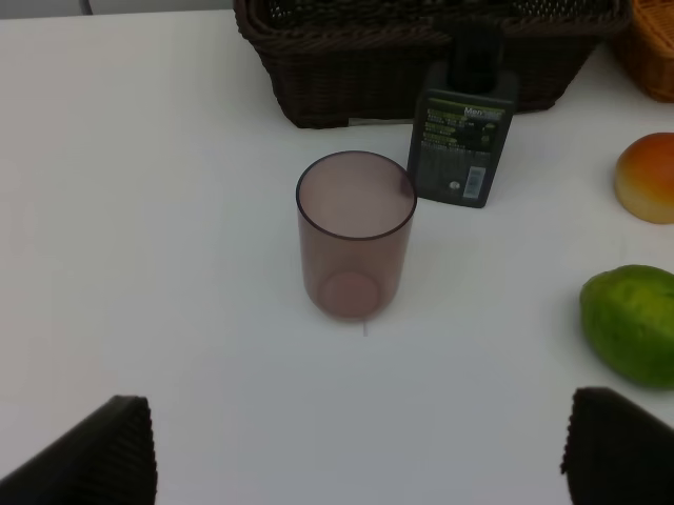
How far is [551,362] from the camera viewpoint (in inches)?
16.11

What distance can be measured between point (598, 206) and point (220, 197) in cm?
28.9

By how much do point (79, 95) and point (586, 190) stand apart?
422 millimetres

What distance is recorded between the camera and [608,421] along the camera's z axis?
105mm

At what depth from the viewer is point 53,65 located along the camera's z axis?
1.847 ft

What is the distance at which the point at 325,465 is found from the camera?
1.186 feet

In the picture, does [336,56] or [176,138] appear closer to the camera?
[336,56]

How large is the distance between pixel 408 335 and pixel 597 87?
32.3 cm

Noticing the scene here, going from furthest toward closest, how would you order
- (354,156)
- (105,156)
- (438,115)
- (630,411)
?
1. (105,156)
2. (438,115)
3. (354,156)
4. (630,411)

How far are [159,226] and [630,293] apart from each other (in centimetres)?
31.4

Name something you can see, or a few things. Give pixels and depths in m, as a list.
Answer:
- printed label [463, 142]: 0.434 m

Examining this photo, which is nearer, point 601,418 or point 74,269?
point 601,418

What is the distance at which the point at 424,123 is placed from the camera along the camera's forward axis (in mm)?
431

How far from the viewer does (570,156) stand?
20.75 inches

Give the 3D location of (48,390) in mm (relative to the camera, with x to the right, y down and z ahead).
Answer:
(-174, 79, 381)

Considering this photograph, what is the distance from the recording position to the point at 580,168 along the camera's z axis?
1.703ft

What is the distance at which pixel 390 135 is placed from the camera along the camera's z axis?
1.746 ft

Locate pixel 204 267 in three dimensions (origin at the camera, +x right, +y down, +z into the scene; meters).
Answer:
(-0.095, 0.008, 0.441)
